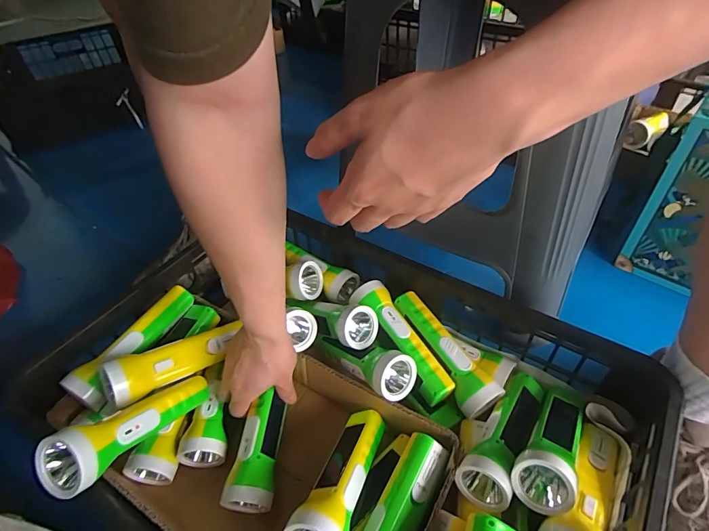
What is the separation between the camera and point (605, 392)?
18.13 inches

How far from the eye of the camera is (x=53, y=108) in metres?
1.301

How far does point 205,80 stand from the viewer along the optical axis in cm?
23.0

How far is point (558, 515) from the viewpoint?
0.357 m

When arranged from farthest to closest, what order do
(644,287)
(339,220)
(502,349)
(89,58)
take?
(89,58), (644,287), (502,349), (339,220)

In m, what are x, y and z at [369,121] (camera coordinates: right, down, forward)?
(0.008, -0.078, 0.221)

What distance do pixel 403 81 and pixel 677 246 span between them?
588 millimetres

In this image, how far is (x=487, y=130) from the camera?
19.2 centimetres

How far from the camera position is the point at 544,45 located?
0.549ft

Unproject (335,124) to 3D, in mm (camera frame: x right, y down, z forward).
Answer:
(-11, -82, 238)

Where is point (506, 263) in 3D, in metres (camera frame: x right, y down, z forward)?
(0.192, -0.003, 0.514)

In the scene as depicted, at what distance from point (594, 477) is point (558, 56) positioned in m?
0.401

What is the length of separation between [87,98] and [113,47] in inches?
8.98

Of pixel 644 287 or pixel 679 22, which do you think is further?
pixel 644 287

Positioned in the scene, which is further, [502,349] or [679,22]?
[502,349]

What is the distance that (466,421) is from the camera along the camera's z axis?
0.471 metres

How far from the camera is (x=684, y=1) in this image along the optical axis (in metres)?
0.149

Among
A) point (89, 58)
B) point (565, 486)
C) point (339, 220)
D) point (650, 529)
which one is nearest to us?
point (339, 220)

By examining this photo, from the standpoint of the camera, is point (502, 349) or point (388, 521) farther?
point (502, 349)

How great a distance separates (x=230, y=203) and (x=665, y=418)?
418 millimetres

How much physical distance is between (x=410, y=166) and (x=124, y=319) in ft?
1.498

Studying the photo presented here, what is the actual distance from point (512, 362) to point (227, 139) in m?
0.417

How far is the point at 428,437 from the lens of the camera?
41.9 centimetres
